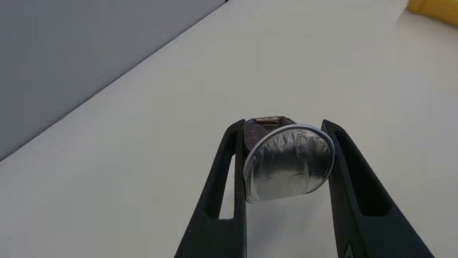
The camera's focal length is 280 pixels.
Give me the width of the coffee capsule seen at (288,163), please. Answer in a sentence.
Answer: The real width of the coffee capsule seen at (288,163) is roughly 3.2 cm.
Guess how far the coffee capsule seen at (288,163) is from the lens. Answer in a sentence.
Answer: Seen from the camera, the coffee capsule seen at (288,163) lies at a depth of 9.8 cm.
